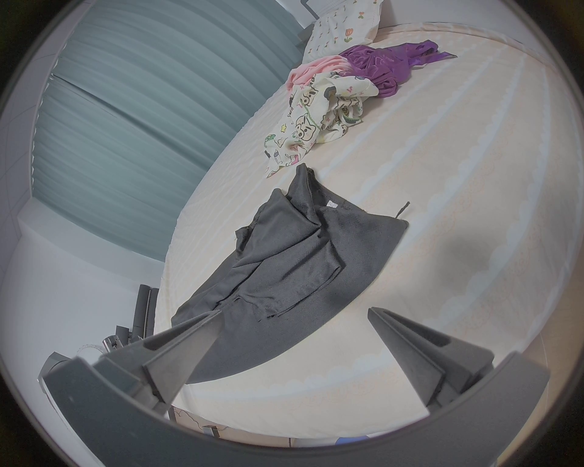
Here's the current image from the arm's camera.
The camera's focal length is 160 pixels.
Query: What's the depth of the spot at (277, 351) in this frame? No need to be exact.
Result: 16 cm from the camera.
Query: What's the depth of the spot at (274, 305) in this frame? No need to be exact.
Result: 18 cm from the camera.
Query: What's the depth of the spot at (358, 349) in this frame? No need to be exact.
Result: 12 cm from the camera.
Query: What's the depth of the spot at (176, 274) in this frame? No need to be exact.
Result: 63 cm from the camera.
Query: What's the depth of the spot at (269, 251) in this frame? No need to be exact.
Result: 22 cm from the camera.
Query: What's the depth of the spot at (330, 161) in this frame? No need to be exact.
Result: 24 cm from the camera.
